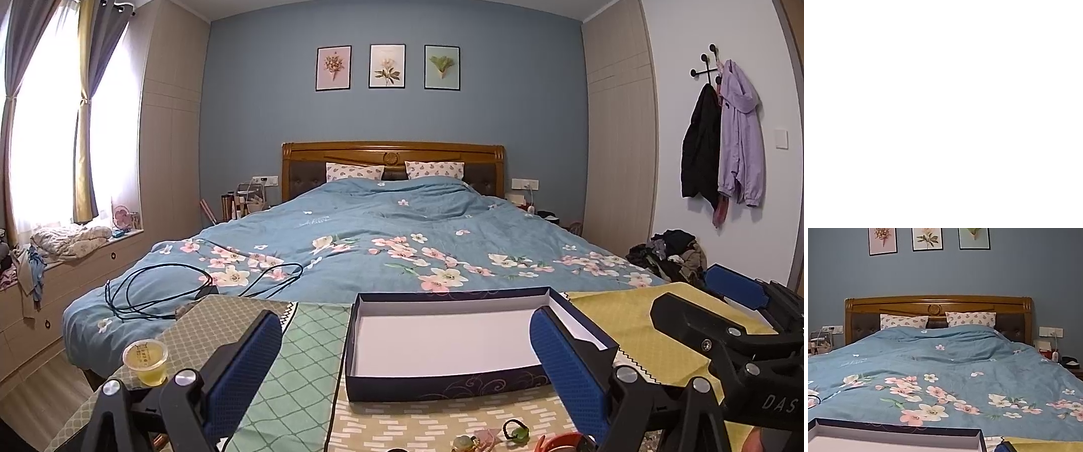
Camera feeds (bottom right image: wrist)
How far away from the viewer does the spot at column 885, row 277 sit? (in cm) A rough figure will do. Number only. 252
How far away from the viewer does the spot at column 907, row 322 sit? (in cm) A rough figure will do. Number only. 229
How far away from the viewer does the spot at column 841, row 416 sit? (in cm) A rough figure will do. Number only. 62
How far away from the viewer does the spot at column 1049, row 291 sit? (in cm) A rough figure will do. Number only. 239
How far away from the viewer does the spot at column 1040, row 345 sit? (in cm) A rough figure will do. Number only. 242
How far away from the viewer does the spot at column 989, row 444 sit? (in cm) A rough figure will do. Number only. 41
